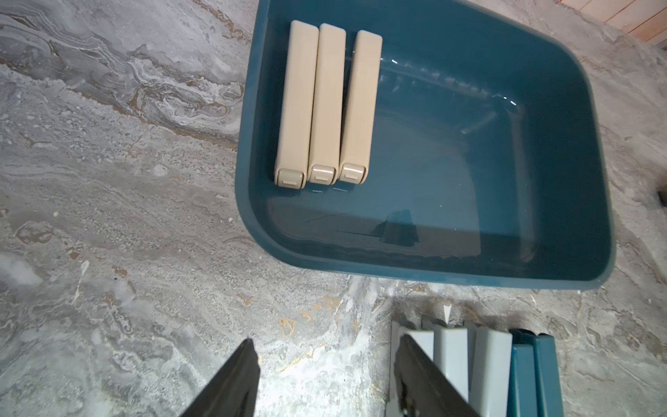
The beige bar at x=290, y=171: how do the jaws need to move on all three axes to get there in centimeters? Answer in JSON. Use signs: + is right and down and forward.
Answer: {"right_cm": -3.2, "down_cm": -2.8, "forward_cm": 12.7}
